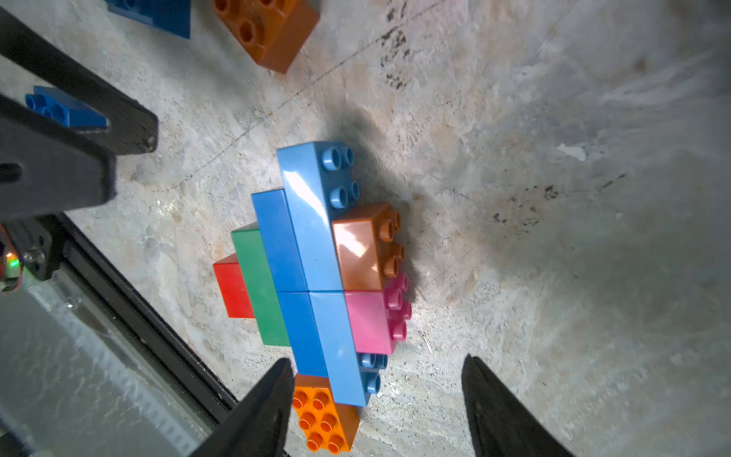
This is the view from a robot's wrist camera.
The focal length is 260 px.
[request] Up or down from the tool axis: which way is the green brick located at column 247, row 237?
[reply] Up
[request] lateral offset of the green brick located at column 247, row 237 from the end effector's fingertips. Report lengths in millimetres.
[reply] 62 mm to the left
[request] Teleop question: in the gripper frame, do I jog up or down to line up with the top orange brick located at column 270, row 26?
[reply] Up
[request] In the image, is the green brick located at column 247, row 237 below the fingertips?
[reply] No
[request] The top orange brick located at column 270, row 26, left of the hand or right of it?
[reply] Left
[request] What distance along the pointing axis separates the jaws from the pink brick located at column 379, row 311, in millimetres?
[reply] Around 25 mm
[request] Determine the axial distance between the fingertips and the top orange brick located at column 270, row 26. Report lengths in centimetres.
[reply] Around 7.2 cm
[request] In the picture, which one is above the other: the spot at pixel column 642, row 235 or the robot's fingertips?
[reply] The spot at pixel column 642, row 235
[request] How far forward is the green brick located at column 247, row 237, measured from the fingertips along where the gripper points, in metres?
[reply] Around 0.049 m
